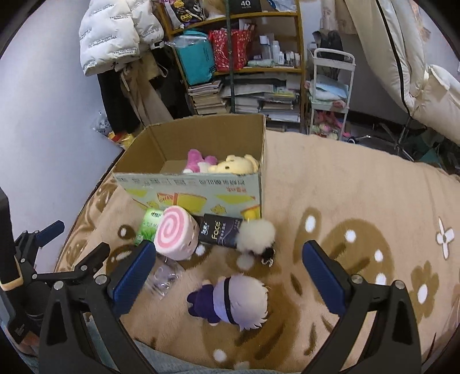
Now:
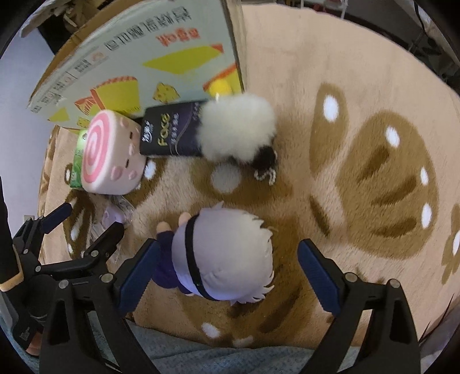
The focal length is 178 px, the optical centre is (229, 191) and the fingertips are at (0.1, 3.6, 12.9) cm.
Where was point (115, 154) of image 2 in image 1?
[186, 237]
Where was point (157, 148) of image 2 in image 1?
[210, 239]
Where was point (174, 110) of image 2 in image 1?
[222, 220]
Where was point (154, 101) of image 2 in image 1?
[210, 211]
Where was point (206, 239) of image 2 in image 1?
[234, 286]
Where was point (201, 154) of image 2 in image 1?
[235, 247]
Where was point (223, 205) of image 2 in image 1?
[243, 275]
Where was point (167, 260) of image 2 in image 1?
[208, 299]
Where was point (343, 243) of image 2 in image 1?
[311, 300]
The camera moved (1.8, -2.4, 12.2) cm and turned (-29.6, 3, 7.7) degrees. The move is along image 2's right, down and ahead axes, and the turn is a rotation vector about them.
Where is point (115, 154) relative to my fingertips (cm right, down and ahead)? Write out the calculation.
Same point in image 1: (186, 237)
Lens distortion: too large to triangulate
Estimated depth ≈ 12.0 cm
Right of the camera ≈ -9.2 cm
Down from the camera ≈ -2.9 cm
From the fingertips = (right, down, depth) - fingertips = (-9.2, -2.9, 12.0) - (0.1, 3.6, 12.9) = (-9.3, -6.5, -0.9) cm
Is that point where the fingertips would close? no
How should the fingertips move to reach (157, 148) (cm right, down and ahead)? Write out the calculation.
Same point in image 1: (210, 239)
Lens distortion: too large to triangulate
Estimated depth ≈ 13.3 cm
Right of the camera ≈ -5.8 cm
Down from the camera ≈ -3.5 cm
From the fingertips = (right, down, depth) - fingertips = (-5.8, -3.5, 13.3) - (0.1, 3.6, 12.9) = (-5.9, -7.1, 0.4) cm
Is that point where the fingertips would close? no
